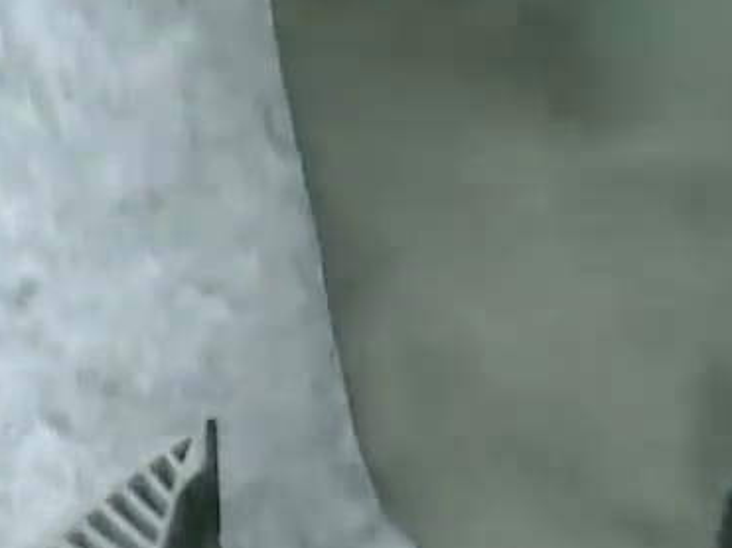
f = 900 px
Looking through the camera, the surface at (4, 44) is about 177 mm away.
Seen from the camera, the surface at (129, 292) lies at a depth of 199 mm.
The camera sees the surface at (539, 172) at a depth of 190 mm.
